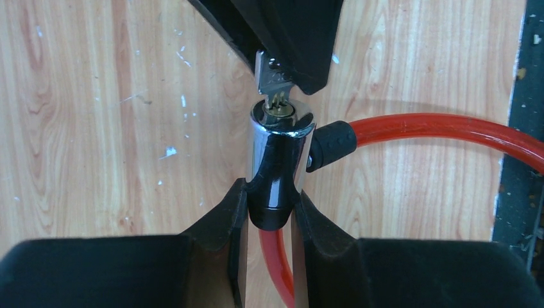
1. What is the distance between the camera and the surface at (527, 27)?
0.153 m
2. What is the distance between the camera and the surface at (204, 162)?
0.213 m
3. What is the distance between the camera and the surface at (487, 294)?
0.031 m
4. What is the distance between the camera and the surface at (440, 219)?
0.174 m
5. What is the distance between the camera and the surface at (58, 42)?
0.233 m
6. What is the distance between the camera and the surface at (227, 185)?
0.211 m
